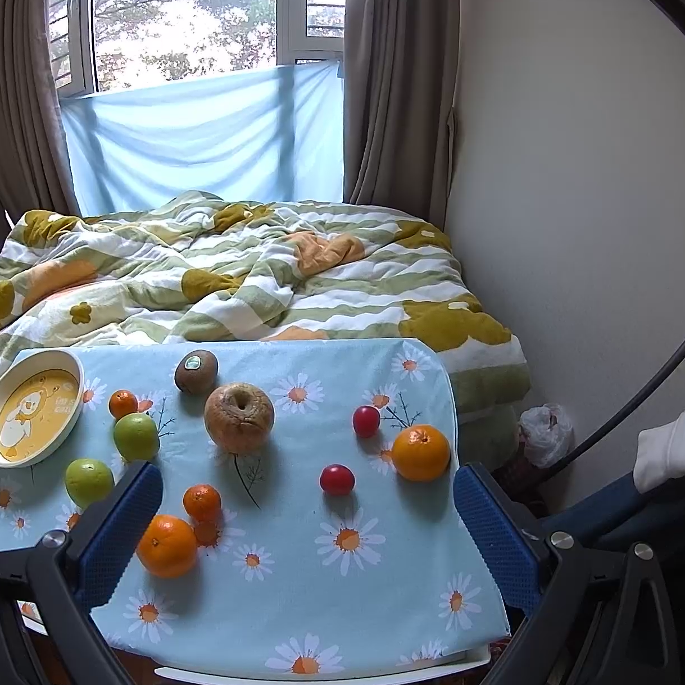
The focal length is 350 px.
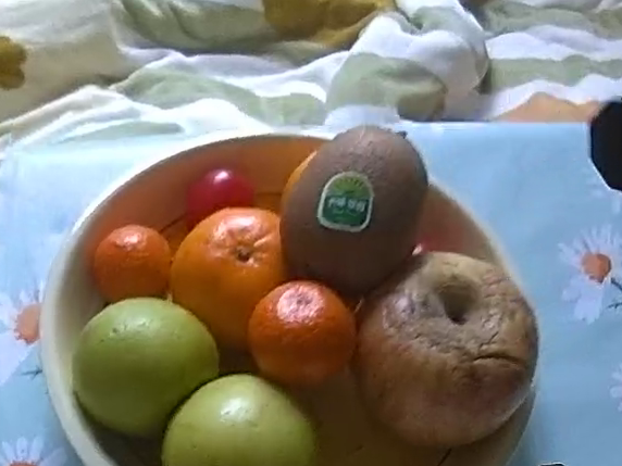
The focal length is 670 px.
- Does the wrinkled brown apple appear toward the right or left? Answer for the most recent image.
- Right
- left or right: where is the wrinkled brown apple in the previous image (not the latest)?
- Left
